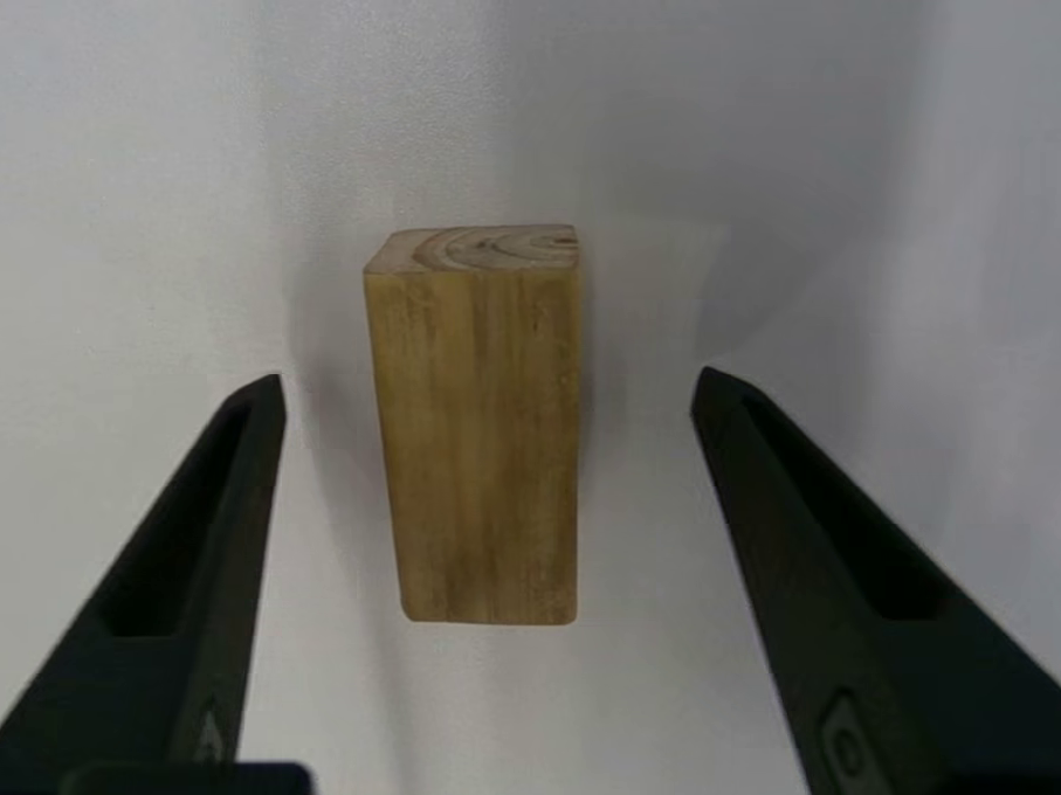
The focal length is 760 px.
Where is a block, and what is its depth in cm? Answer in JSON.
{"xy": [470, 288], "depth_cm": 9.7}
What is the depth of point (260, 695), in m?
0.179
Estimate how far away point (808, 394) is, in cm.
13.1
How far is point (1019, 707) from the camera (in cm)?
6.8
